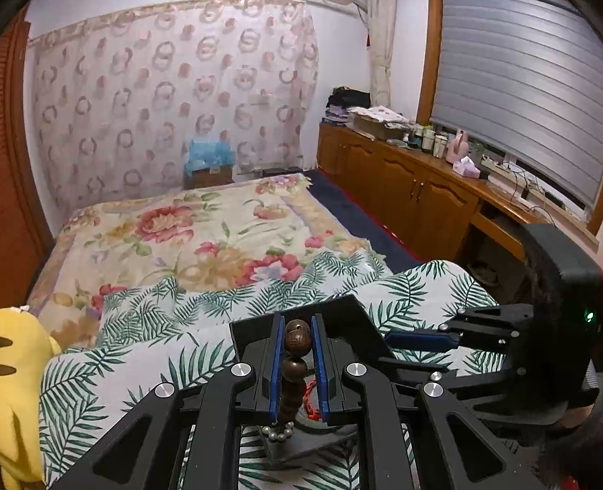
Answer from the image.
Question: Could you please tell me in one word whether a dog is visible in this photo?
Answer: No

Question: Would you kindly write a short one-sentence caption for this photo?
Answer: A black robotic gripper holds dark brown beads over a box in a bedroom.

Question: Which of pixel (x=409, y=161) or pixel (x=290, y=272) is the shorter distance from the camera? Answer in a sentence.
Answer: Pixel (x=290, y=272) is in front.

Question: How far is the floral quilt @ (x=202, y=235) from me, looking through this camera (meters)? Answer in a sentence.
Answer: I'd say 0.89 m.

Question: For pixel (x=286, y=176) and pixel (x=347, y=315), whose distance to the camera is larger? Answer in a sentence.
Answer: That's pixel (x=286, y=176).

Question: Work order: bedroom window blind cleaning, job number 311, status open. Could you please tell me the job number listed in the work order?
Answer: Job number 311

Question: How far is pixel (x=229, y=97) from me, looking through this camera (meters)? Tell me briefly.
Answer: Depth: 1.60 m.

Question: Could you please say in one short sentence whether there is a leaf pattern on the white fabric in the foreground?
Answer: Yes, the white fabric has a green leaf pattern.

